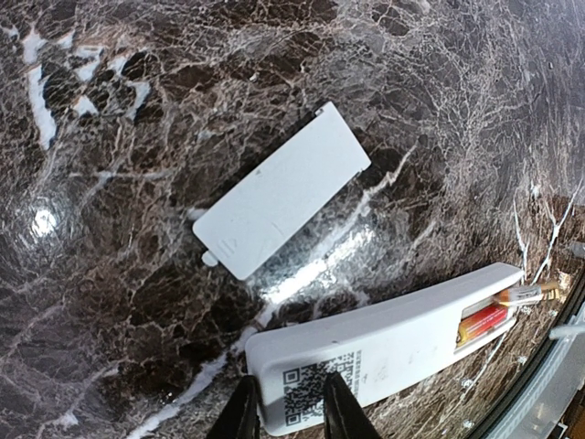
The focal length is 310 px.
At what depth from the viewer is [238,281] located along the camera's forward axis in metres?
0.099

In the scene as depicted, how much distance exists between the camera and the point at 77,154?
0.075 meters

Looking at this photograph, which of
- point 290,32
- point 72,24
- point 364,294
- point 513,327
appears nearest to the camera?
point 72,24

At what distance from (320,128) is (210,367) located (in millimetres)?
89

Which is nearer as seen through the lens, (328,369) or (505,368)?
(328,369)

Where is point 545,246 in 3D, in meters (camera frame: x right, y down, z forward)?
(0.208, 0.020, 0.190)

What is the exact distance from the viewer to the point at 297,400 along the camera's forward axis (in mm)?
91

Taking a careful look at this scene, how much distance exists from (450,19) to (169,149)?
14.7 cm

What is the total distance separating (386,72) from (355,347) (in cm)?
10.2

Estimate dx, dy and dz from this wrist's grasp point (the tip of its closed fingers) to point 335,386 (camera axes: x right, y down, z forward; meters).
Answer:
(0.012, -0.007, -0.012)

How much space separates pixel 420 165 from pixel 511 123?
0.092 metres

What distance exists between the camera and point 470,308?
0.398 feet

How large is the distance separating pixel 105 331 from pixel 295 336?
0.062 metres

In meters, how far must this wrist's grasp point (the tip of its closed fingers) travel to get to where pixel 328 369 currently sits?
0.013

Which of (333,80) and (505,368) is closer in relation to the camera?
(333,80)

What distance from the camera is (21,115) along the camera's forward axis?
66 millimetres

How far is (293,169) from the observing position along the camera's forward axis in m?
0.097

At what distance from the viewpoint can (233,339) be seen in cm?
10.1

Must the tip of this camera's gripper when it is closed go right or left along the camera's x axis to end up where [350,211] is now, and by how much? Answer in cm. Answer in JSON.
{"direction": "right", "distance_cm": 2.1}

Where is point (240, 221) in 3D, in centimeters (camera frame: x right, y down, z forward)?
(-1.3, 0.0, 9.2)

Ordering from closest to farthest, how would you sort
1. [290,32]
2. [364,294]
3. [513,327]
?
[290,32], [364,294], [513,327]

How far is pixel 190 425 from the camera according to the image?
0.099 m

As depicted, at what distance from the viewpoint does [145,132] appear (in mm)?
82

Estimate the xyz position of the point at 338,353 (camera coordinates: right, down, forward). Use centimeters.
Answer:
(1.7, 4.3, 9.4)

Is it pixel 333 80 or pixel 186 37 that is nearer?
pixel 186 37

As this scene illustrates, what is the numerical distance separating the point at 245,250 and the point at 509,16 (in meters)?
0.229

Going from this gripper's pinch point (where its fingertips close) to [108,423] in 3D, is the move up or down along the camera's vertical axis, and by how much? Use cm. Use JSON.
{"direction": "down", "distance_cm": 2.1}
